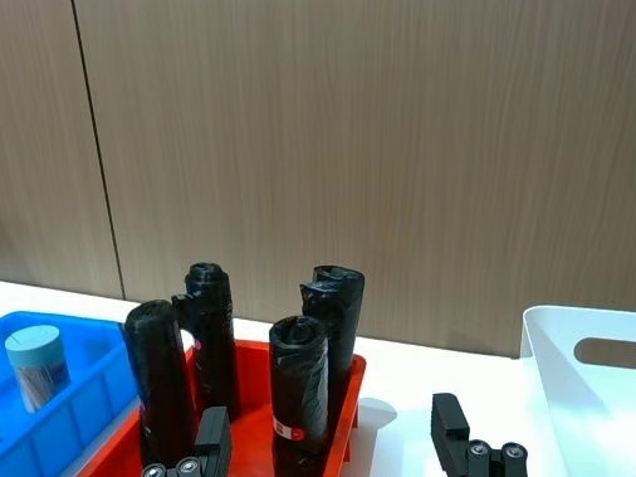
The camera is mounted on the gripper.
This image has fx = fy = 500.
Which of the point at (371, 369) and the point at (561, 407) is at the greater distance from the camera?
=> The point at (371, 369) is deeper.
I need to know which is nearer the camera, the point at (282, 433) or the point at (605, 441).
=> The point at (282, 433), it seems.
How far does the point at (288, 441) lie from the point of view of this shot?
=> About 0.346 meters.
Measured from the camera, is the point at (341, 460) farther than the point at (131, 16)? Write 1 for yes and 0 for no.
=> 0
